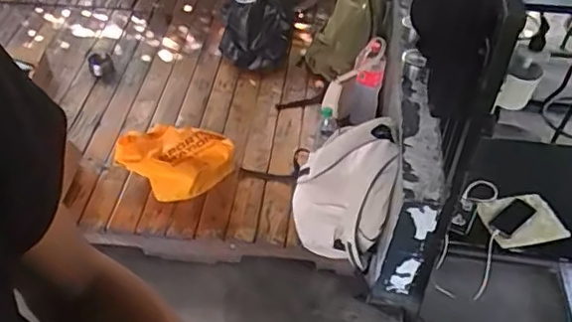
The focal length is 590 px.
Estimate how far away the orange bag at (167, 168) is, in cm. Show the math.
Edge pixels: (113, 158), (233, 170)
Actual size: about 36.6 cm
Size in pixels = sqrt((233 - 113)^2 + (170 - 158)^2) = 121 px
Distance from the camera = focal length * actual size / size in pixels = 590 * 36.6 / 121 = 178.5 cm
